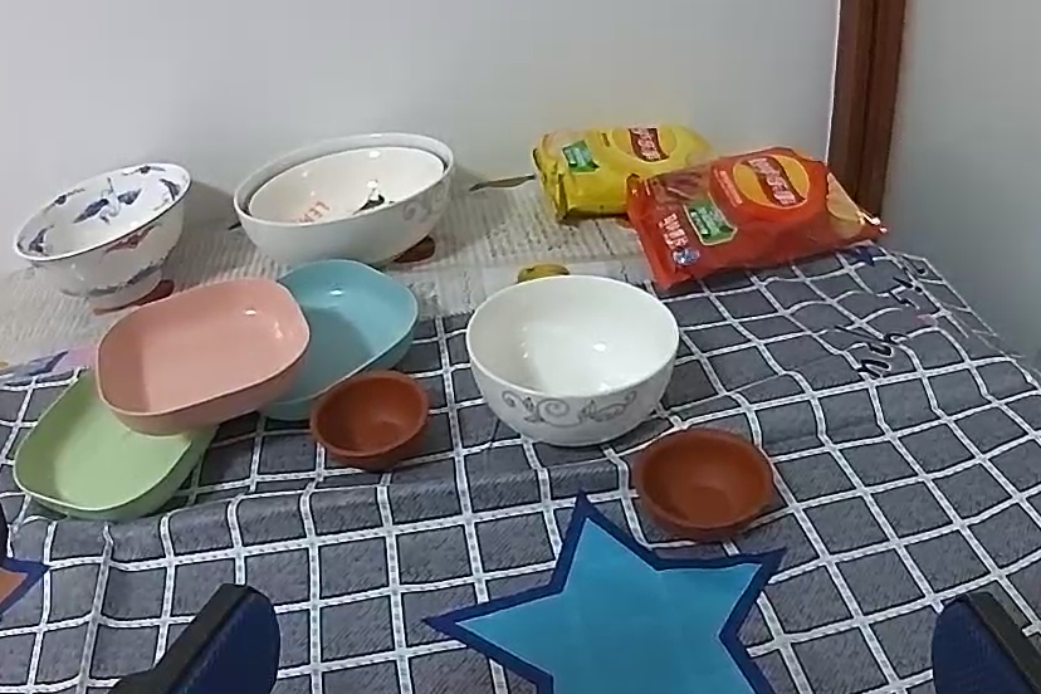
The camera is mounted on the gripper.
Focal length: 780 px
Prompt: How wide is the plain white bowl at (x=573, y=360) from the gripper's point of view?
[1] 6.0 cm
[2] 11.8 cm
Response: [2] 11.8 cm

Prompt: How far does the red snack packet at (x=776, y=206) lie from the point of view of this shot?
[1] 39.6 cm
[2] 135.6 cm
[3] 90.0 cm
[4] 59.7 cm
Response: [4] 59.7 cm

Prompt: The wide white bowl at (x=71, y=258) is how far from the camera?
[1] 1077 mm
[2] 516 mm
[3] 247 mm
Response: [2] 516 mm

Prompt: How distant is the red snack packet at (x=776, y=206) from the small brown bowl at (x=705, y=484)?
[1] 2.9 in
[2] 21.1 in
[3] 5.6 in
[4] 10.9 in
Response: [4] 10.9 in

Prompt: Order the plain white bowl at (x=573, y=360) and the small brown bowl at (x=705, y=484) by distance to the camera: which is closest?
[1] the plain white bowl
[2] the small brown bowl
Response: [2] the small brown bowl

